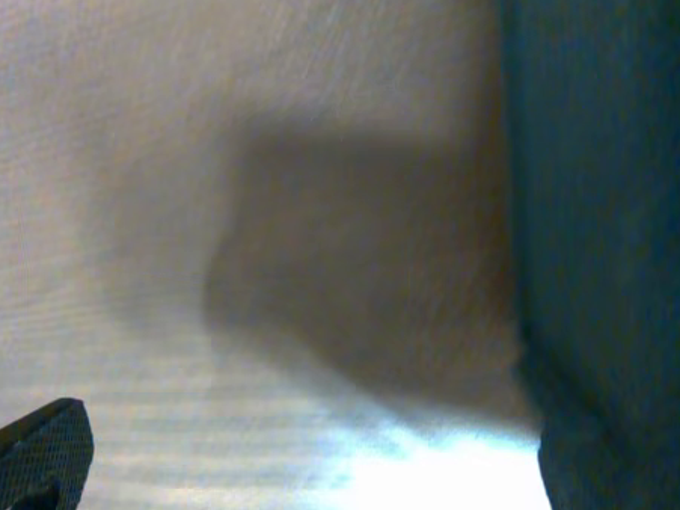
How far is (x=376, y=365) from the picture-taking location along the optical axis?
0.410ft

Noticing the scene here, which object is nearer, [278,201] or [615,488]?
[615,488]

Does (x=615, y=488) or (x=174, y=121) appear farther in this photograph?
(x=174, y=121)

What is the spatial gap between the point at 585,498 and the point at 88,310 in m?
0.134

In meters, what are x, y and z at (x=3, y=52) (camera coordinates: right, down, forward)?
(-0.106, -0.064, 0.147)

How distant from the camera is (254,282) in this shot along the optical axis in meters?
0.131

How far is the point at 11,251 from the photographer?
0.149 metres

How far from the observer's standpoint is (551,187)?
11.0cm

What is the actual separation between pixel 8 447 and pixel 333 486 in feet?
0.271

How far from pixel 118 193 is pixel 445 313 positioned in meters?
0.098

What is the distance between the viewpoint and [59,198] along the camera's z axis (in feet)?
0.473

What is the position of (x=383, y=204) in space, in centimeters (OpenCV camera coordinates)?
(1.1, -1.3, 12.3)

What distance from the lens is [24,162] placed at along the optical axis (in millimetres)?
147

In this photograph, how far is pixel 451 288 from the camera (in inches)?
4.73

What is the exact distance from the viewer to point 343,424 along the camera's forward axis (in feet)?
0.418

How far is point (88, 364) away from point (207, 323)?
0.043m

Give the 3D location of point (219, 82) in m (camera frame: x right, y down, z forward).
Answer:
(-0.033, -0.047, 0.131)

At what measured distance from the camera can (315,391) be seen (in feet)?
0.423

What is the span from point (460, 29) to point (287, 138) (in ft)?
0.162

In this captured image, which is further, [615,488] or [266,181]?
[266,181]

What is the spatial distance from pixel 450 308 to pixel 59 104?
12.8 cm
